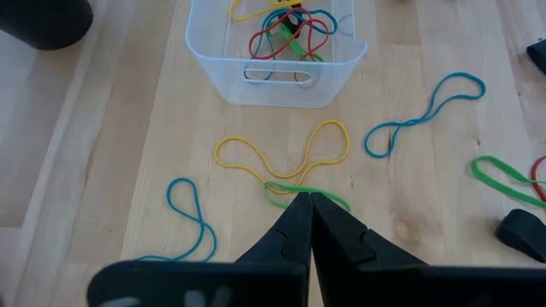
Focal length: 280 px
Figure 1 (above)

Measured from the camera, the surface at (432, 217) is two hundred forty-eight millimetres away.
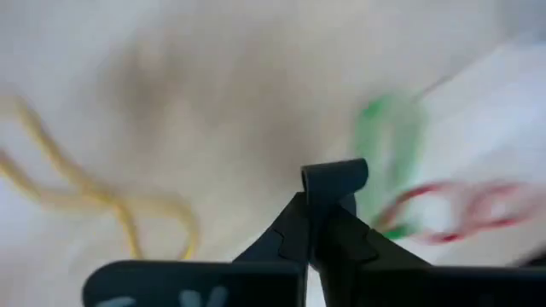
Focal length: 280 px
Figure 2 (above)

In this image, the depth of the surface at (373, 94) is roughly one hundred twenty-eight millimetres.
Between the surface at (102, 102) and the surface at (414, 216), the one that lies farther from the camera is the surface at (414, 216).
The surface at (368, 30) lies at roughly one hundred seventeen millimetres from the camera.
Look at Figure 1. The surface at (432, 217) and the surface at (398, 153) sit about sixty-six millimetres from each other.
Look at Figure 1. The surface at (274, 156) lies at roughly two hundred sixty-seven millimetres from the camera.
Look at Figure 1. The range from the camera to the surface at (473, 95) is two hundred eighty-six millimetres.
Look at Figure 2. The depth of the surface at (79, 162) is one hundred twenty-two millimetres.
